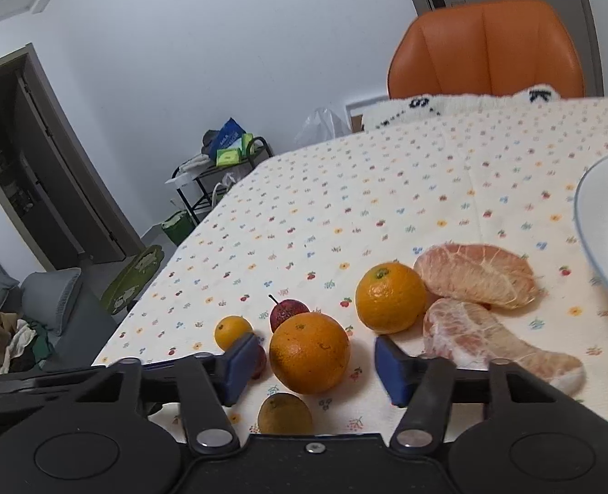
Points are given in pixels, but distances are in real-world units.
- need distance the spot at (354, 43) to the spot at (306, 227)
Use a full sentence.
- The segment joining the spot at (354, 43) and the spot at (306, 227) has a length of 1488 mm.
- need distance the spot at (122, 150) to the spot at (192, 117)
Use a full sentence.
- The segment joining the spot at (122, 150) and the spot at (192, 117) has a length of 767 mm.
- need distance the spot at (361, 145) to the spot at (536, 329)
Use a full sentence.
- The segment joining the spot at (361, 145) and the spot at (536, 329) has a length of 355 mm.
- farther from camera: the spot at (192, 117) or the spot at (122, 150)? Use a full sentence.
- Of the spot at (192, 117) and the spot at (122, 150), the one farther from the camera is the spot at (122, 150).
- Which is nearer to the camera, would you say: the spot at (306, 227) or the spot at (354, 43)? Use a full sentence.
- Of the spot at (306, 227) and the spot at (354, 43), the lower depth value goes to the spot at (306, 227).
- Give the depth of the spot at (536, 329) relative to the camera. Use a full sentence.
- The image puts the spot at (536, 329) at a depth of 141 mm.
